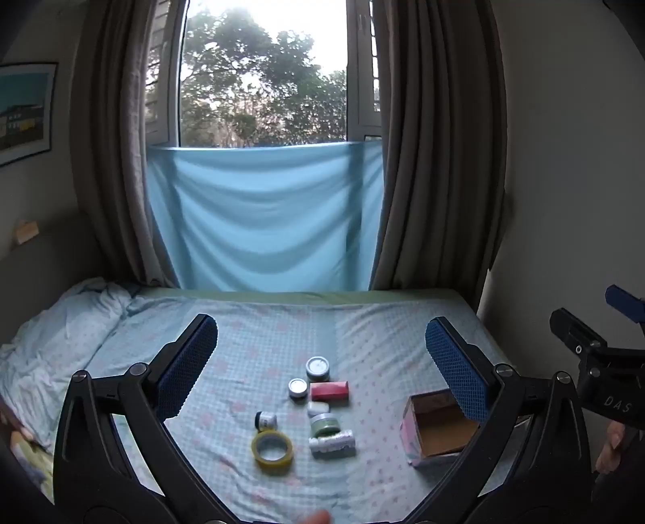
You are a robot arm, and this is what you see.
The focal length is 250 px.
1. Between pixel column 304, row 137 and pixel column 489, row 219, which is further from where the shot was taken?
A: pixel column 304, row 137 B: pixel column 489, row 219
A: pixel column 304, row 137
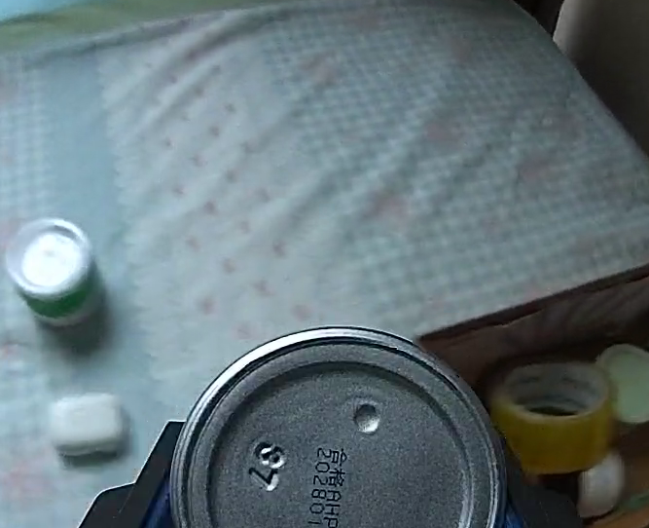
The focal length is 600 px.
2. Between the metal can near column 340, row 489 and pixel column 496, row 229, which is further from where the shot was taken?
A: pixel column 496, row 229 B: the metal can near column 340, row 489
A: pixel column 496, row 229
